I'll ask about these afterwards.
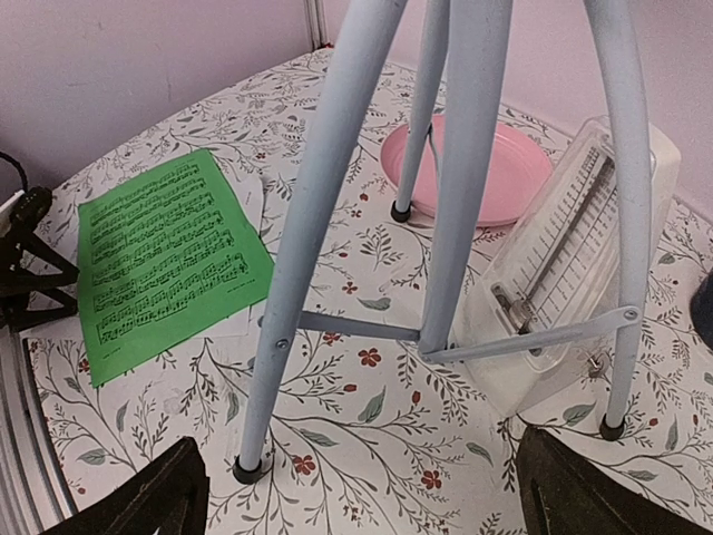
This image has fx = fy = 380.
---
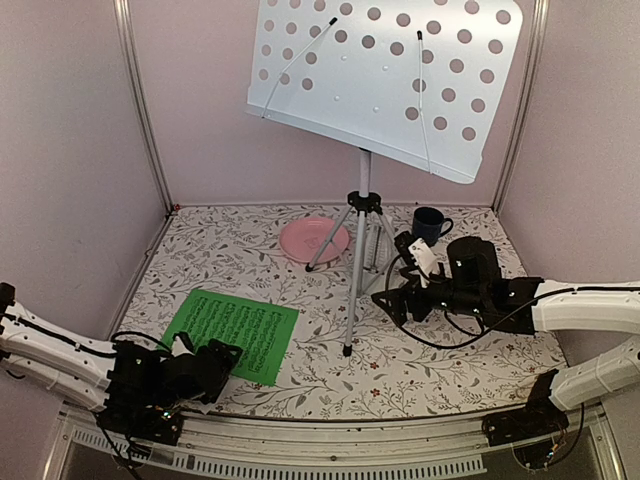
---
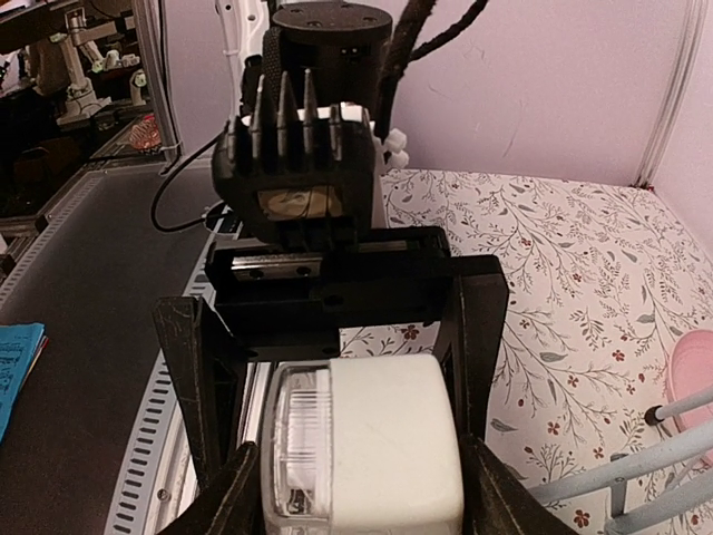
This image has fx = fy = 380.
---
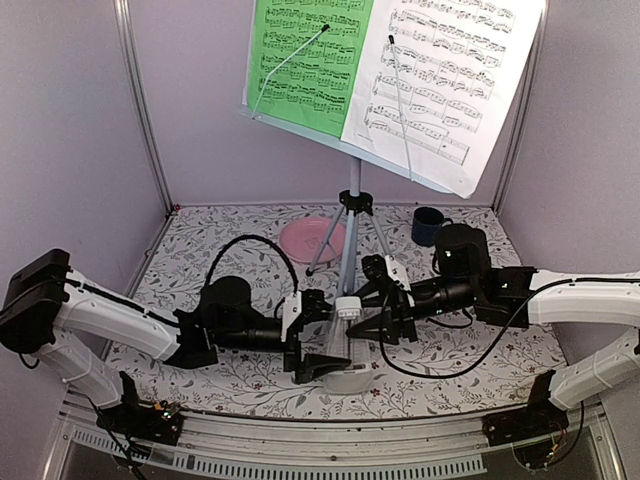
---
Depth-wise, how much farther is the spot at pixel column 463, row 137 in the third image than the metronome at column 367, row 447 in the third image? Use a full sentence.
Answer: Subtracting the depth of the metronome at column 367, row 447 in the third image from that of the spot at pixel column 463, row 137 in the third image gives 0.620 metres.
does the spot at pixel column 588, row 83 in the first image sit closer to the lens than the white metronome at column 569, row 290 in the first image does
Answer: No
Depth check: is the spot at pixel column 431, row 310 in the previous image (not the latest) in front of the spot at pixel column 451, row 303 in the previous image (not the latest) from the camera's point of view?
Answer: No
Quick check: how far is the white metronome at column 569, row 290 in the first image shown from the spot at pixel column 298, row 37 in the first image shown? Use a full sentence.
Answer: A string stretched from the white metronome at column 569, row 290 in the first image shown to the spot at pixel column 298, row 37 in the first image shown would measure 0.814 metres.
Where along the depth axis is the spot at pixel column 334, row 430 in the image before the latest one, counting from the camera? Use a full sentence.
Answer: From the lens, the spot at pixel column 334, row 430 in the image before the latest one is about 0.066 metres away.
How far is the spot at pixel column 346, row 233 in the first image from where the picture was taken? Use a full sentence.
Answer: The distance between the lens and the spot at pixel column 346, row 233 in the first image is 0.371 metres.
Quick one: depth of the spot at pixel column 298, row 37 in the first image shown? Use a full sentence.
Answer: The camera is separated from the spot at pixel column 298, row 37 in the first image shown by 0.748 metres.
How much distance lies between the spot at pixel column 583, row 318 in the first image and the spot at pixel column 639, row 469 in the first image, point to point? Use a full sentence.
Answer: Taking depth into account, the spot at pixel column 583, row 318 in the first image and the spot at pixel column 639, row 469 in the first image are 0.160 metres apart.
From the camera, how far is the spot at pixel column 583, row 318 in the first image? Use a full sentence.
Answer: The picture puts the spot at pixel column 583, row 318 in the first image at a depth of 0.176 metres.
